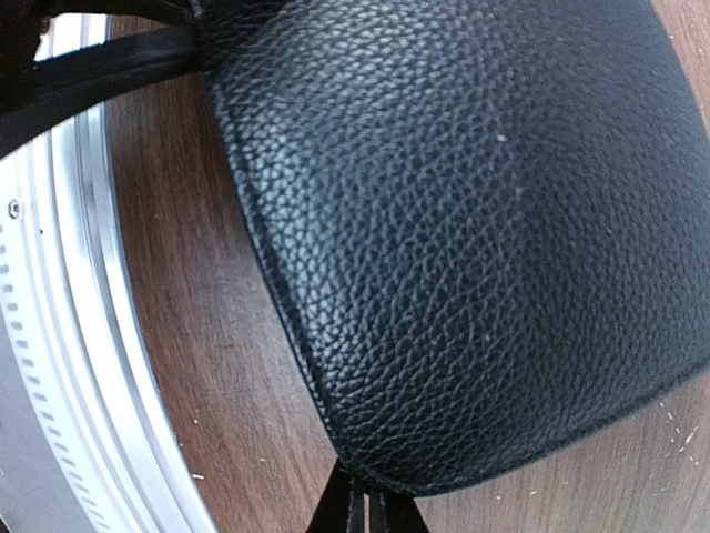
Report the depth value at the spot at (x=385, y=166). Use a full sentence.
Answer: From the viewpoint of this photo, the spot at (x=385, y=166) is 6.8cm away.
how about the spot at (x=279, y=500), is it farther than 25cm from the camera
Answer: no
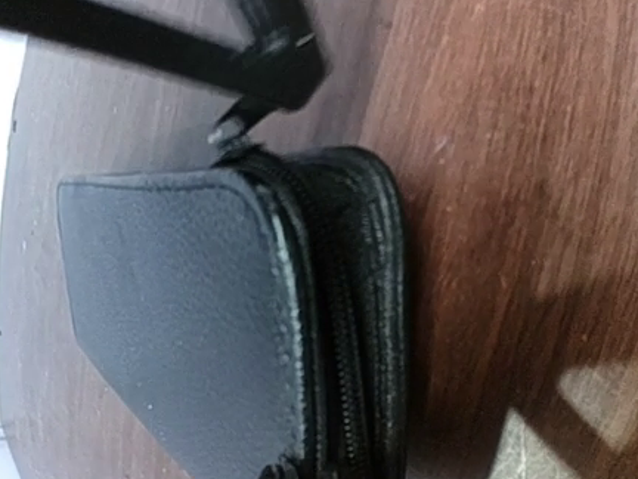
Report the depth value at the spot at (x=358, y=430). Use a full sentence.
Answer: From the viewpoint of this photo, the spot at (x=358, y=430) is 9.1cm away.
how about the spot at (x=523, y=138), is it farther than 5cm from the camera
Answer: yes
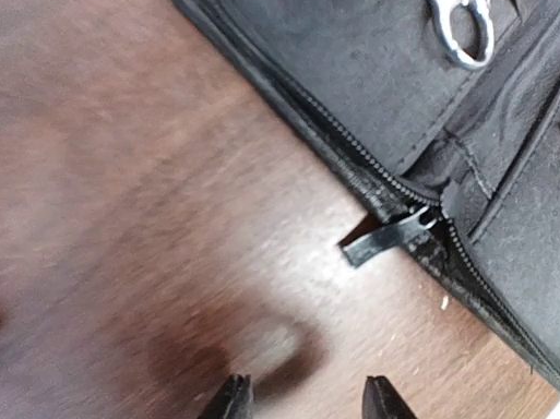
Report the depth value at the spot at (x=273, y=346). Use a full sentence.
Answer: From the viewpoint of this photo, the spot at (x=273, y=346) is 10.2cm away.
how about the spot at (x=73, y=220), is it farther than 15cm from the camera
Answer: no
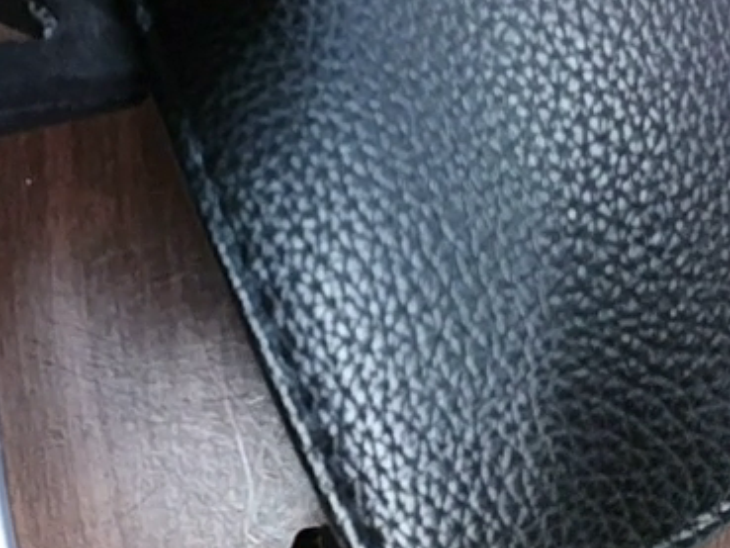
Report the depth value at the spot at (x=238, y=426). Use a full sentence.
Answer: From the viewpoint of this photo, the spot at (x=238, y=426) is 11.7cm away.
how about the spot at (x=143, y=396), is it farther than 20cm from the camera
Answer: no
